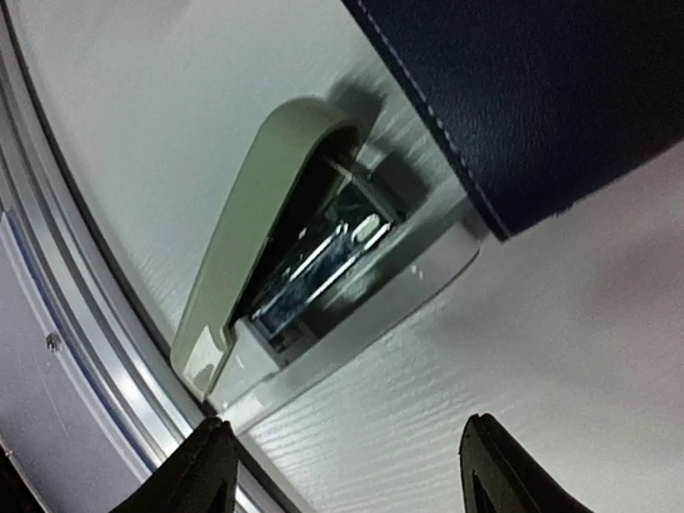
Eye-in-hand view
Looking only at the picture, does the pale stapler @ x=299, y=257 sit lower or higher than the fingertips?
Higher.
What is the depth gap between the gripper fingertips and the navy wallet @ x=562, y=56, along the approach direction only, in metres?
Approx. 0.017m.
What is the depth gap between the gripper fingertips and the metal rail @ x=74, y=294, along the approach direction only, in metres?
Approx. 0.087m.
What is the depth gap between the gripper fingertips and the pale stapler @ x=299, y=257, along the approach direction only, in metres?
Approx. 0.031m.
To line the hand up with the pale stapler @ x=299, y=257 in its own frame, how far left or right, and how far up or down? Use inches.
Left: 0.6in, up: 1.2in.
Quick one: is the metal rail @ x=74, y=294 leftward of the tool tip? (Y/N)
Y.
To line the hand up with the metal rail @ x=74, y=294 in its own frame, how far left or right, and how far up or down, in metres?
Left: 0.142m, down: 0.028m.
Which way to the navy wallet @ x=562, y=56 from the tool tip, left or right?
Right.
